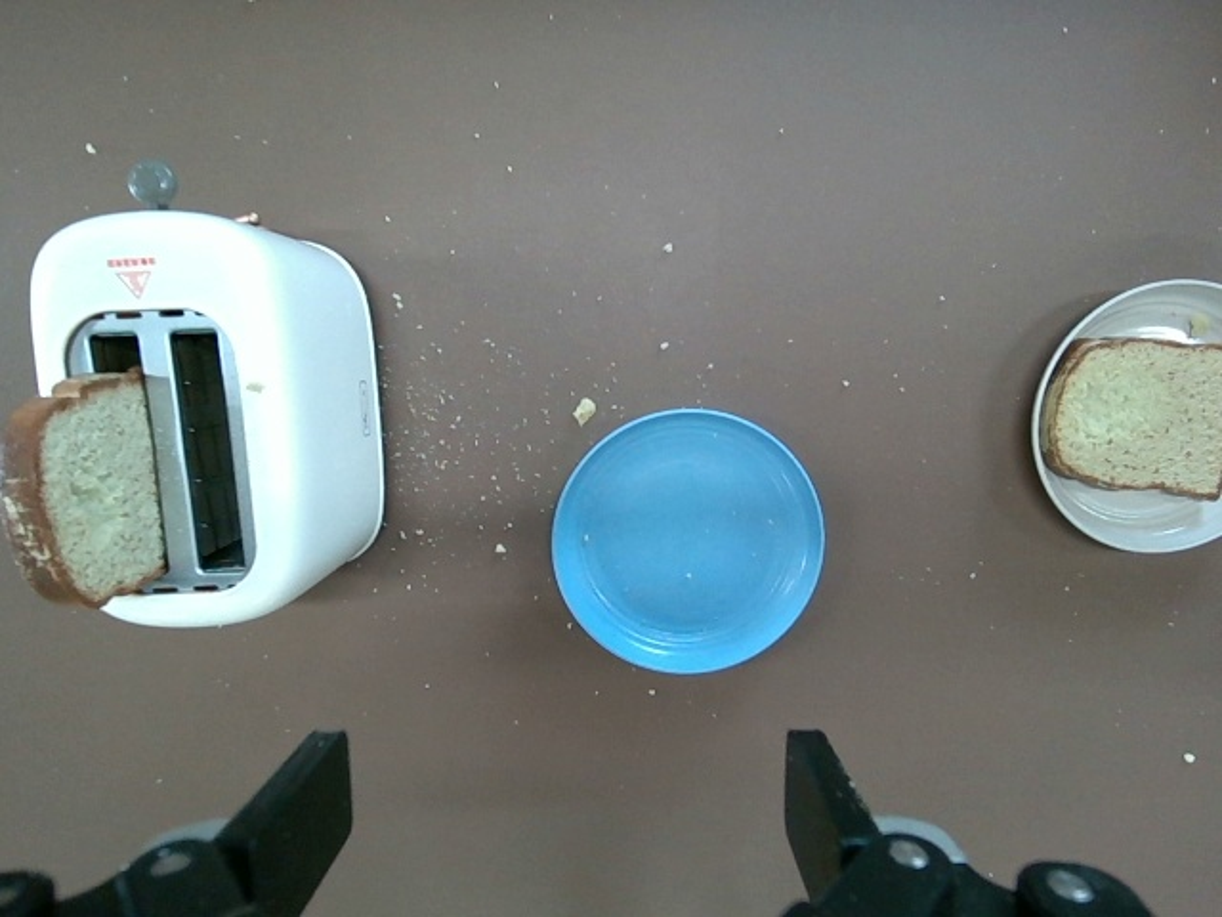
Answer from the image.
[request] Work out whether the blue plate at pixel column 690, row 516 or the toaster at pixel column 243, row 323 is the more distant one. Answer in a sentence.
[reply] Comparing the blue plate at pixel column 690, row 516 with the toaster at pixel column 243, row 323, the object at greater depth is the blue plate.
[request] Quick check: width of the blue plate at pixel column 690, row 516? A rough figure will do. Answer in a sentence.
[reply] Edge to edge, the blue plate at pixel column 690, row 516 spans 0.20 metres.
